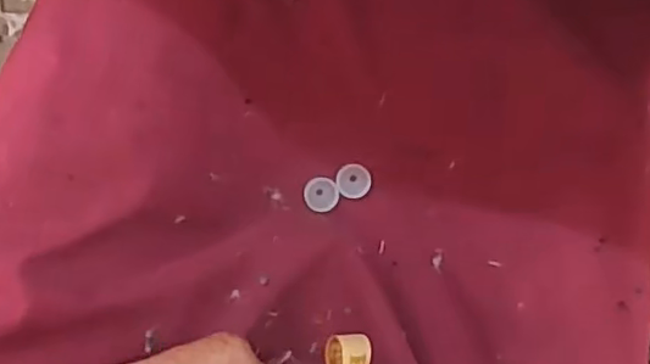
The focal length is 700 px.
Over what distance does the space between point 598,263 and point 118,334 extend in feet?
0.691

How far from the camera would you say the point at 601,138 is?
0.309 metres

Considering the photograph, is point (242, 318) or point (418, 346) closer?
point (242, 318)

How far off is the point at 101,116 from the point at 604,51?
210 millimetres

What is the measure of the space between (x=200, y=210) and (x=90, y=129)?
5.8 centimetres

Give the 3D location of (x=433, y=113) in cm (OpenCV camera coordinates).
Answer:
(5.1, -3.2, 33.0)

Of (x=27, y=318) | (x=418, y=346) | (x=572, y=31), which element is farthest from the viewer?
(x=418, y=346)

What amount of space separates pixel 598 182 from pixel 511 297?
0.210 ft

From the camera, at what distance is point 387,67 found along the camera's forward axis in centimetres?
32.8

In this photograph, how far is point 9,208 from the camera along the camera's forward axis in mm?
278

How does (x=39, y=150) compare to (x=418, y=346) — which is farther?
(x=418, y=346)

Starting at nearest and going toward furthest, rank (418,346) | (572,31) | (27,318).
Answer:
(27,318) → (572,31) → (418,346)

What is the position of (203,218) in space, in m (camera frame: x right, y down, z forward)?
(-0.053, 0.016, 0.306)

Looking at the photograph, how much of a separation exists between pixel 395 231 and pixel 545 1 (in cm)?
12.6

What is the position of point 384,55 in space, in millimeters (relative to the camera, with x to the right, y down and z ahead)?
(28, -59, 326)

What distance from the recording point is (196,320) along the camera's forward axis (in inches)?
11.63

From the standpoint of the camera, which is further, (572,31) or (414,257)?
(414,257)

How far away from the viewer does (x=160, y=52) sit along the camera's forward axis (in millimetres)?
276

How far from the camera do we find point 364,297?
1.034 ft

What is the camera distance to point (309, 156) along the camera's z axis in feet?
1.121

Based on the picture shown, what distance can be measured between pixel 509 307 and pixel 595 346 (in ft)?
0.138

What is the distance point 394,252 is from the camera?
13.58 inches

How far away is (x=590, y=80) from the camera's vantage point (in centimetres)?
30.1
